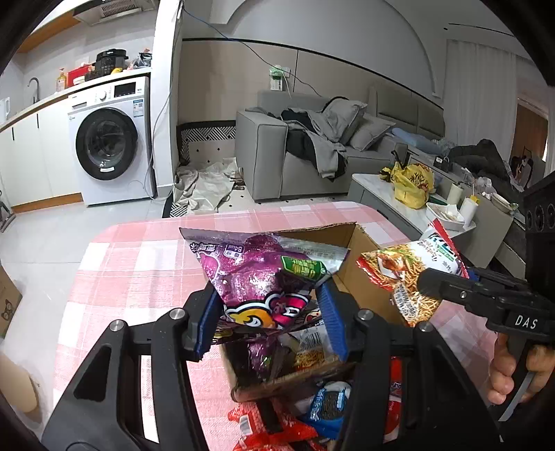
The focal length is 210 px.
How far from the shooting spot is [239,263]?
10.6cm

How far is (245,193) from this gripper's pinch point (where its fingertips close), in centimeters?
182.4

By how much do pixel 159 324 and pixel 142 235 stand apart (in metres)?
0.518

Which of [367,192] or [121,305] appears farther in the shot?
[367,192]

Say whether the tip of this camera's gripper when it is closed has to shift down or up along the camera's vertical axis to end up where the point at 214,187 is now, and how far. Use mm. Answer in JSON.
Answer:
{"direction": "up", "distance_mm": 321}

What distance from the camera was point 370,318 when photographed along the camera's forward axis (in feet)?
0.241

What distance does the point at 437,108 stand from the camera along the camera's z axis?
10.245ft

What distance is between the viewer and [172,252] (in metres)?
0.454

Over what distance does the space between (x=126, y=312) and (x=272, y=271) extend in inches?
14.36

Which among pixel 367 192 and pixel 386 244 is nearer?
pixel 386 244

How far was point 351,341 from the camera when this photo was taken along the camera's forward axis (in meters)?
0.067

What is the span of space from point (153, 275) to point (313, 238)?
0.330 meters

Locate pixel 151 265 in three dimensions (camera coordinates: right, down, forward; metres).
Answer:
(-0.271, 0.103, 0.407)

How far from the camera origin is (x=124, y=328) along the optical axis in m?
0.061

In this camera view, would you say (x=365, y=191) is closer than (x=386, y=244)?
No

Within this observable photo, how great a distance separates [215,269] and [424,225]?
1201mm

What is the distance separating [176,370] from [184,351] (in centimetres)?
1.4

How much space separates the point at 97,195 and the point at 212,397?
2.090 meters

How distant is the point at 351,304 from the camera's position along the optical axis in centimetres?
8.7

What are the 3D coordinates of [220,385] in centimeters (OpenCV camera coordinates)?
(-7.7, 23.5, 22.7)

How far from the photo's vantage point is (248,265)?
0.105 metres

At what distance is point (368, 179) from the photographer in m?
1.448

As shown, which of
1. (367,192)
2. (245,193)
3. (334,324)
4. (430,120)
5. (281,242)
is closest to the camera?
(334,324)

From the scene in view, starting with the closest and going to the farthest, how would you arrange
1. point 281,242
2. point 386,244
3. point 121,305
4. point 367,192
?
1. point 281,242
2. point 121,305
3. point 386,244
4. point 367,192

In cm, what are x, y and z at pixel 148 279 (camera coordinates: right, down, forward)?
(-25.9, 12.6, 37.3)

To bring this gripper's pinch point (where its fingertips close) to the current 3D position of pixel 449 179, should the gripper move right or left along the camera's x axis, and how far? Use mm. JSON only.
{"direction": "right", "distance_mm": 1486}

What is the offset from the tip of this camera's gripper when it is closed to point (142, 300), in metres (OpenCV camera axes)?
(-0.249, 0.120, 0.197)
